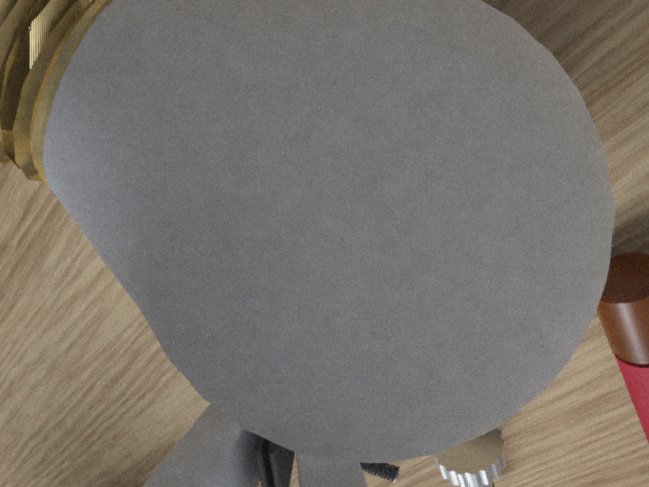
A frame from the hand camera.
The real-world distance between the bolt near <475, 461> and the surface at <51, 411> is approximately 0.11 m.
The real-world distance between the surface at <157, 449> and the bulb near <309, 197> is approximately 0.14 m.
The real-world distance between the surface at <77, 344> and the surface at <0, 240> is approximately 0.03 m.
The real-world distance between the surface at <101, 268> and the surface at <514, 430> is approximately 0.09 m.
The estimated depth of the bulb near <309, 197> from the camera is 0.04 m.
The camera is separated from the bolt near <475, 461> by 0.11 m.
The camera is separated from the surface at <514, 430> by 0.12 m.
